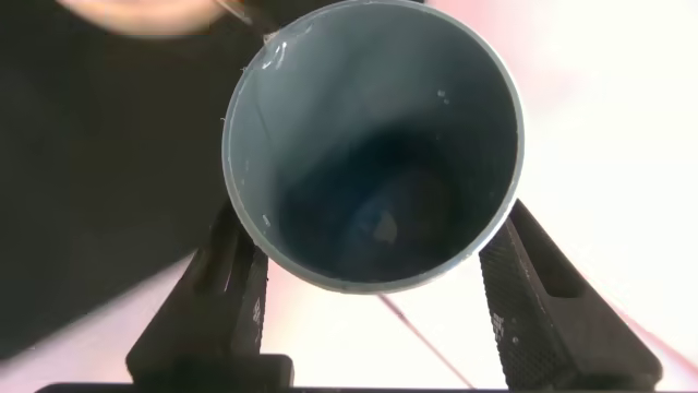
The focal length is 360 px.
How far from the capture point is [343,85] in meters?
0.11

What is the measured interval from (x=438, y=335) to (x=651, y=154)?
287 mm

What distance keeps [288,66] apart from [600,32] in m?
0.40

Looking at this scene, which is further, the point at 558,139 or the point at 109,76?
the point at 558,139

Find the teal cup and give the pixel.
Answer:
(371, 142)

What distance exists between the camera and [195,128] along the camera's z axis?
27.8 cm

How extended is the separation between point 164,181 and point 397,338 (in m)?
0.27

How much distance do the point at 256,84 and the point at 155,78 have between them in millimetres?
191

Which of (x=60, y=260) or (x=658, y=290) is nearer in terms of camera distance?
(x=60, y=260)

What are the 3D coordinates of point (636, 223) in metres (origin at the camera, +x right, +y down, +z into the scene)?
(0.313, 0.025, 0.378)

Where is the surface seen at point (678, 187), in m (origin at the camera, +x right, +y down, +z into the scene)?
(0.340, -0.014, 0.359)

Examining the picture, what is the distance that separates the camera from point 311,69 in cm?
9.9

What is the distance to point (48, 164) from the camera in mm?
226

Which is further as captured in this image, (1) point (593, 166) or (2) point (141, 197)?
(1) point (593, 166)

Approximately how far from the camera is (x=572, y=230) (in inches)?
15.54

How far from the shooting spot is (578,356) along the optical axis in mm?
66

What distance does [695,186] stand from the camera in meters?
0.35

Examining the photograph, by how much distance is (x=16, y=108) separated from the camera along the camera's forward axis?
19.6 cm
